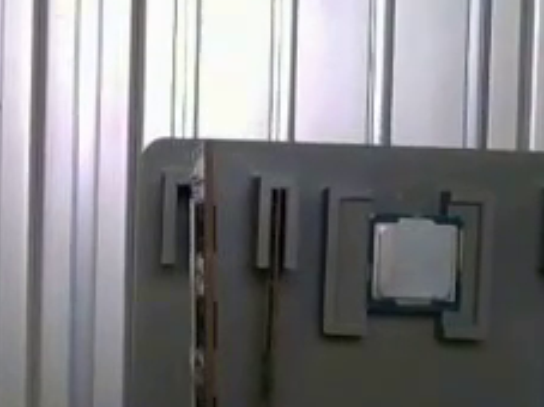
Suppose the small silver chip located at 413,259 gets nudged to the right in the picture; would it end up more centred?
no
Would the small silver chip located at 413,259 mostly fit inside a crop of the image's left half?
no
